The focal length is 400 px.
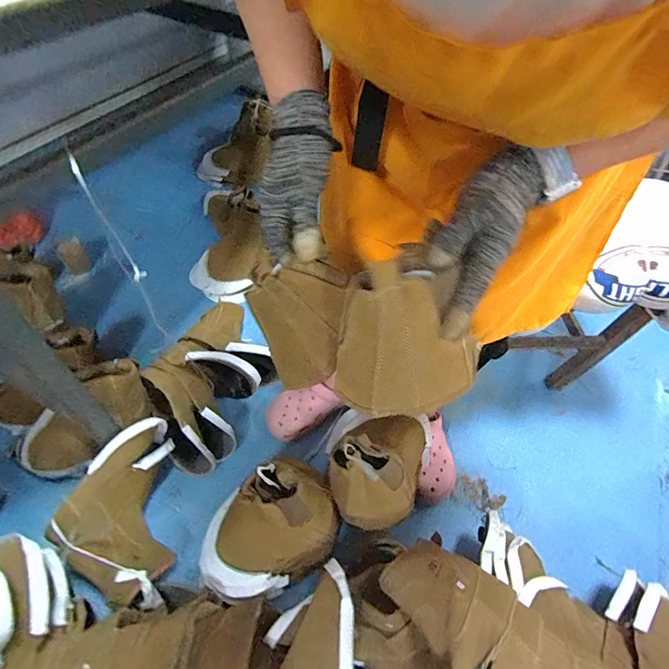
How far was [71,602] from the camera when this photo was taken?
641 mm

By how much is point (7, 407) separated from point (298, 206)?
3.194 ft

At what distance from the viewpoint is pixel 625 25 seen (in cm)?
17.1

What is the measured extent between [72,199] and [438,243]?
127.2cm

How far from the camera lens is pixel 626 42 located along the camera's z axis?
181mm

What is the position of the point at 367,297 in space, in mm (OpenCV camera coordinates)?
(28, -31, 338)

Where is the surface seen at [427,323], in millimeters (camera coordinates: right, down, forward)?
(83, -10, 357)

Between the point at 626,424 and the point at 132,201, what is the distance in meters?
1.666

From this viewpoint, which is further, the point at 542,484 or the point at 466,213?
the point at 542,484

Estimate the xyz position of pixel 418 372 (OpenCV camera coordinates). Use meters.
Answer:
(0.075, 0.034, 0.357)

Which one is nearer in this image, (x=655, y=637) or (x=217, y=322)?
(x=655, y=637)

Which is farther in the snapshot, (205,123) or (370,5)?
(205,123)

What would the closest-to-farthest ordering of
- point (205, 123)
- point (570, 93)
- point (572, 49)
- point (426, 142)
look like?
point (572, 49), point (570, 93), point (426, 142), point (205, 123)

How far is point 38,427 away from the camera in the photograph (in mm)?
855

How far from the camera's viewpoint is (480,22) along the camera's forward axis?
0.565 feet

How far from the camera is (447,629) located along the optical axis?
0.523 meters

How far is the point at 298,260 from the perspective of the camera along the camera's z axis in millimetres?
399

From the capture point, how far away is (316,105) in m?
0.346

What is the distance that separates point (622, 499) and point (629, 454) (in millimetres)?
135

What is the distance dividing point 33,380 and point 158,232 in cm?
68.9

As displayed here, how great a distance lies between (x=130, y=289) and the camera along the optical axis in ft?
3.969

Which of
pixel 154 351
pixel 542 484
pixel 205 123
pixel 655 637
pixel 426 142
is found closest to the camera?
pixel 426 142

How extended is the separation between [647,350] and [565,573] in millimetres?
723
